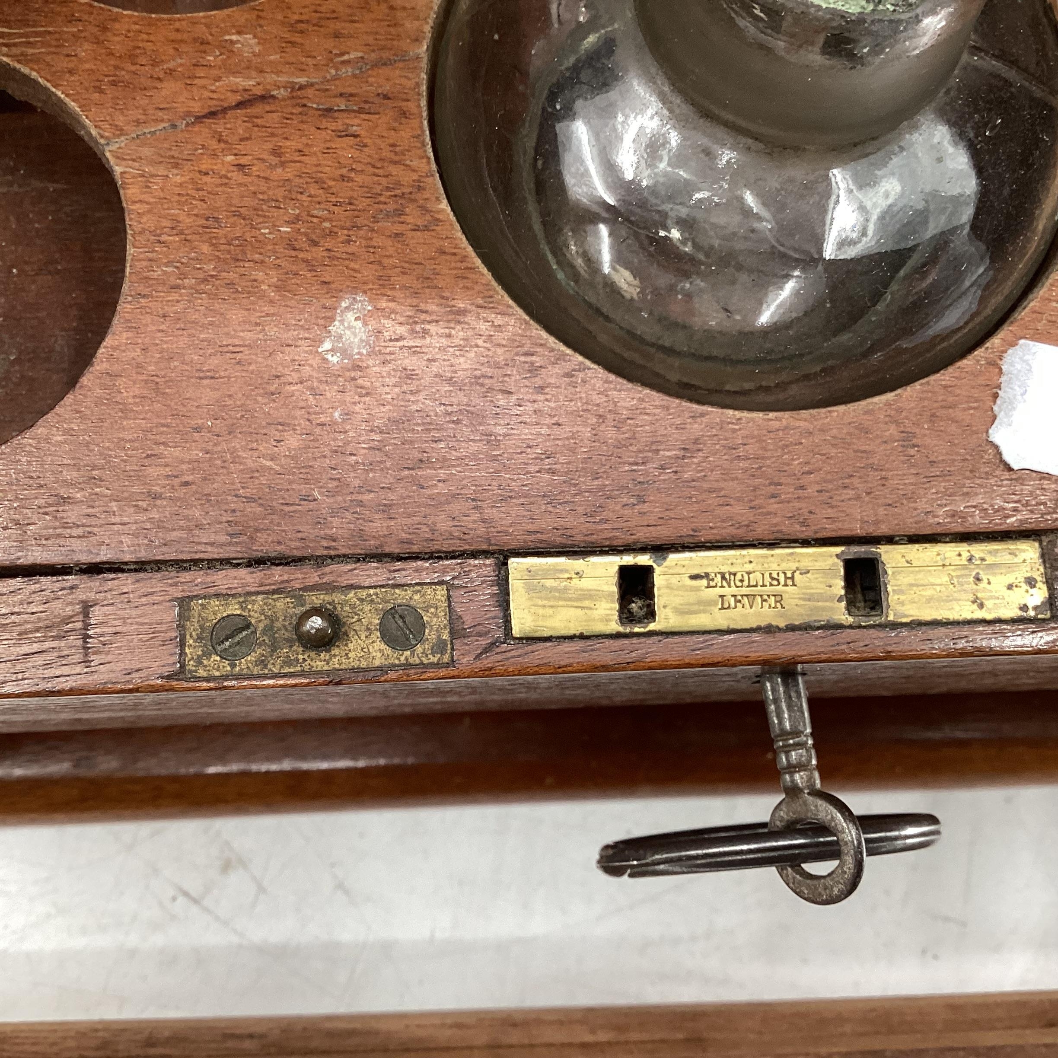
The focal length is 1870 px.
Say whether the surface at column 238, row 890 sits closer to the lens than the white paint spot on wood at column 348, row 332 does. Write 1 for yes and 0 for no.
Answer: 0
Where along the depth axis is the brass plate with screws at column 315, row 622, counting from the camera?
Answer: 208 mm
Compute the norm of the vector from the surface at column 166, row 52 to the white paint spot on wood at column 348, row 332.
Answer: 38 mm
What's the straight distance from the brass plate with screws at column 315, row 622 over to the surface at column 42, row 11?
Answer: 77 mm
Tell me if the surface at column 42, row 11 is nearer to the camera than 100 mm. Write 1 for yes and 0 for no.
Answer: 0
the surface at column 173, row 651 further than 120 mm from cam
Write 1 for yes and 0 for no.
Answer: 1
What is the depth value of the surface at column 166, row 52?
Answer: 214 mm
